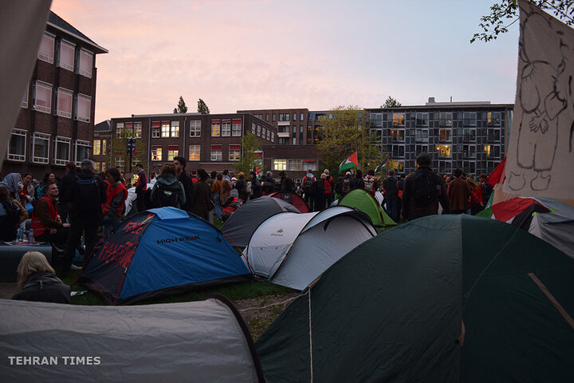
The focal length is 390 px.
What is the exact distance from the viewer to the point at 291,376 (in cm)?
327

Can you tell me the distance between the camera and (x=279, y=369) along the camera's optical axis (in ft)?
11.0

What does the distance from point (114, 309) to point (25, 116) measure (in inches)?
1160

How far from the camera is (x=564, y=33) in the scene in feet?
8.25

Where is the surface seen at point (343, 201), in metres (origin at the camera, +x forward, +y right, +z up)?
(13.20, 1.89, -0.33)

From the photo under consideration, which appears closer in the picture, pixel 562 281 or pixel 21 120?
pixel 562 281

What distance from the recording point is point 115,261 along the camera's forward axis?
6.00 meters

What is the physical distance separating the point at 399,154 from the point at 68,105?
47.2 metres

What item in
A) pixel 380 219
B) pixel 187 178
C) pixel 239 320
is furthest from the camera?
pixel 380 219

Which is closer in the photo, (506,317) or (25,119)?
(506,317)

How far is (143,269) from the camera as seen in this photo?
5.68 m

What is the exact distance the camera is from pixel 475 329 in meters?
2.68

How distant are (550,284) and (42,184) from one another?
41.9ft

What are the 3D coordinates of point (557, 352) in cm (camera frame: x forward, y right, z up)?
(260, 179, -107)

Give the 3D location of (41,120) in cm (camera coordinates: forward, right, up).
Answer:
(2697, -1684, 485)

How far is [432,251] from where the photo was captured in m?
3.10

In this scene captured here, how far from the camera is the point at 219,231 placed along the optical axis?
661 centimetres

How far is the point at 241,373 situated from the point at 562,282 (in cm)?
237

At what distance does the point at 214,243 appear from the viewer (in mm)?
6480

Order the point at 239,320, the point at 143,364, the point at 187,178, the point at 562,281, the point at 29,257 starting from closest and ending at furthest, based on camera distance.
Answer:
the point at 143,364 → the point at 239,320 → the point at 562,281 → the point at 29,257 → the point at 187,178

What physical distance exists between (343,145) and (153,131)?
27.8m

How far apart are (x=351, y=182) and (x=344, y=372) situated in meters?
11.5

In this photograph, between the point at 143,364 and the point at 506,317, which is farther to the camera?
the point at 506,317
